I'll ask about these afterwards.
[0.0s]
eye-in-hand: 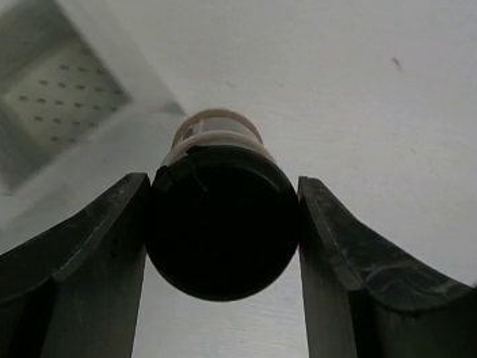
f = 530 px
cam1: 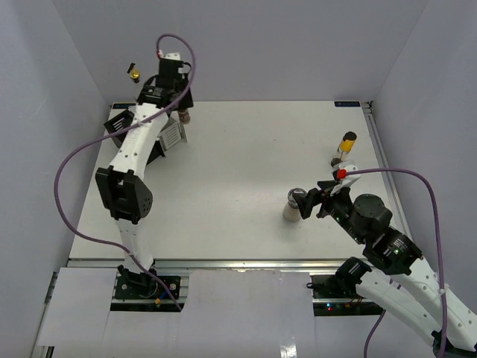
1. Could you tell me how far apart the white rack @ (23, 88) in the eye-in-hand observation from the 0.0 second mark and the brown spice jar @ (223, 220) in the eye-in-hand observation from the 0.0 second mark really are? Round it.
My estimate is 11 inches.
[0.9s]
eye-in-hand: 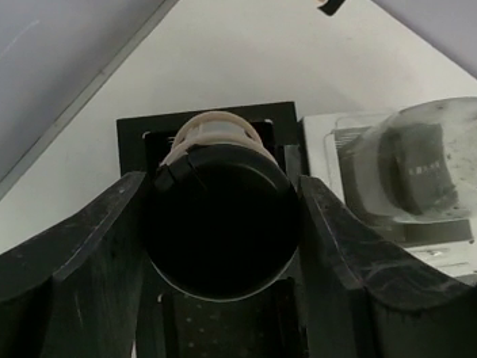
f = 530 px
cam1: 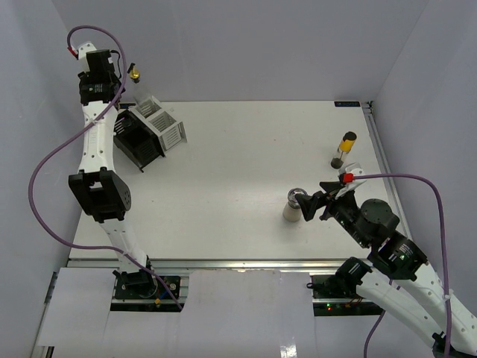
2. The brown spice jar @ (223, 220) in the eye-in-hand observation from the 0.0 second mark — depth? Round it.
That's 5 inches.
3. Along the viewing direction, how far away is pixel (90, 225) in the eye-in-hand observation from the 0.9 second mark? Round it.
Somewhere near 4 inches.
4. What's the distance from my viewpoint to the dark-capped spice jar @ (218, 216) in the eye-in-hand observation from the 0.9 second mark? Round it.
Somewhere near 5 inches.
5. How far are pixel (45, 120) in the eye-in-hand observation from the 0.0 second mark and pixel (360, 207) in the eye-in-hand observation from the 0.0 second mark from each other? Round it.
9 inches or so.
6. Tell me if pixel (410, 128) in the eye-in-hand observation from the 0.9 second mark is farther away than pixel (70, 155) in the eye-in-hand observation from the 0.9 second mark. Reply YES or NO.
NO
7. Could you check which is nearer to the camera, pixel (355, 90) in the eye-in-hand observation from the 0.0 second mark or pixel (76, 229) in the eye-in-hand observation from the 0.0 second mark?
The closer one is pixel (76, 229) in the eye-in-hand observation from the 0.0 second mark.
